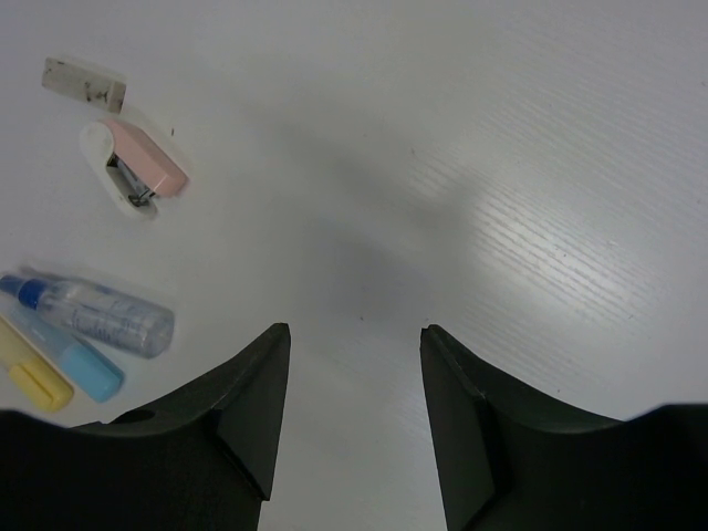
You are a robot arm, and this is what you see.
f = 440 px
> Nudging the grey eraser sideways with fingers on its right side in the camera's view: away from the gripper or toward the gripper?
Away from the gripper.
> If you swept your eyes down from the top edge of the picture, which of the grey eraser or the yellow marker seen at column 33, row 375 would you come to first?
The grey eraser.
